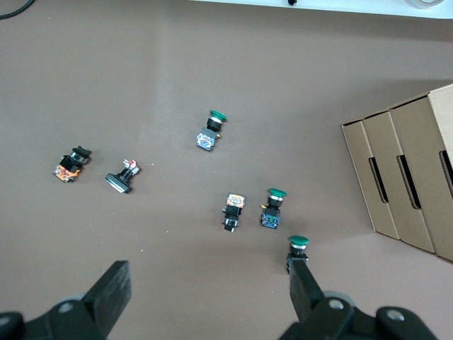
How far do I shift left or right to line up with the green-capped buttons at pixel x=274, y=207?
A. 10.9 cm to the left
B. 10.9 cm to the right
B.
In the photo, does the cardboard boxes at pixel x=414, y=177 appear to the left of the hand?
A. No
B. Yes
A.
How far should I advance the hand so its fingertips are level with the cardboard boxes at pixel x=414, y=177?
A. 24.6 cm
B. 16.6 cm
A.
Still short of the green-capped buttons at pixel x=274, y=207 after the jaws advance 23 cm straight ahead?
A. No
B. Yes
B.
